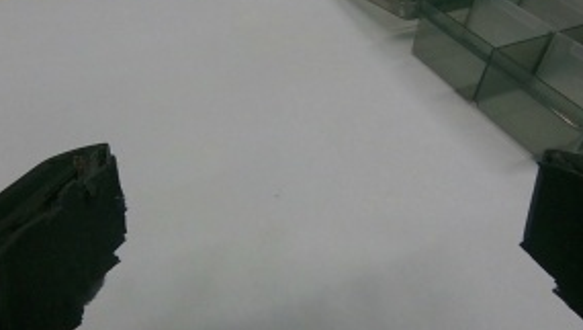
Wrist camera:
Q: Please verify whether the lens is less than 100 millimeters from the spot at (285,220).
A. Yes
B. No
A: B
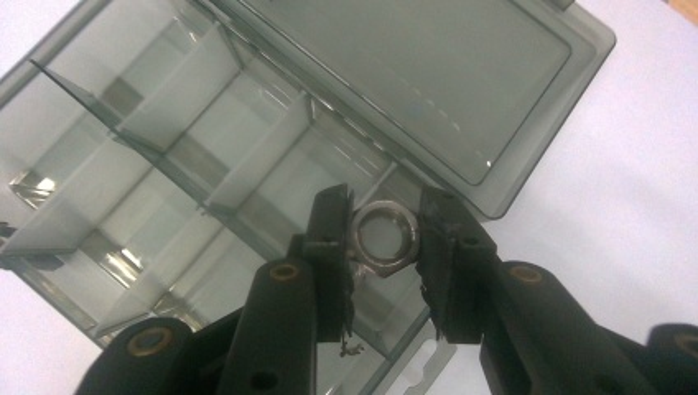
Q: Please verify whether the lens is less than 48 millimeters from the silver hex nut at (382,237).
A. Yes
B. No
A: B
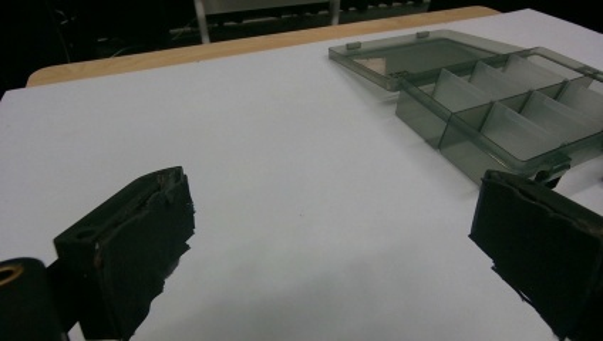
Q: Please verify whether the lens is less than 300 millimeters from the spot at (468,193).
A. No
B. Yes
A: B
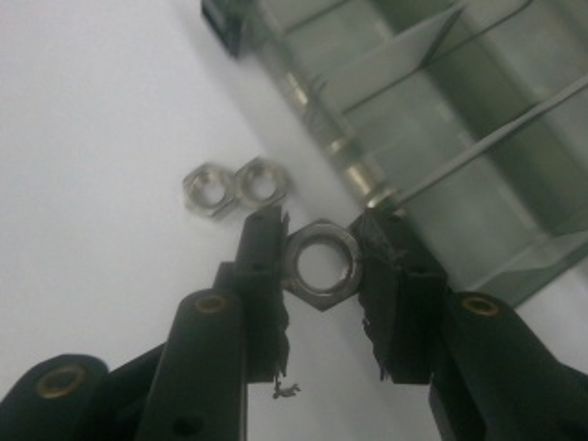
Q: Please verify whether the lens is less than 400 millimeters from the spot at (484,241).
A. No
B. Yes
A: B
